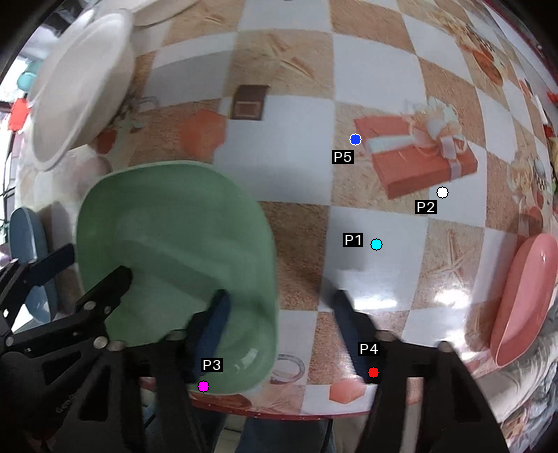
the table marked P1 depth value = 12 centimetres
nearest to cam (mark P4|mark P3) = mark P4
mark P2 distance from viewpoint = 11 centimetres
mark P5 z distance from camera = 11 centimetres
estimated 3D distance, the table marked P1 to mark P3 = 15 centimetres
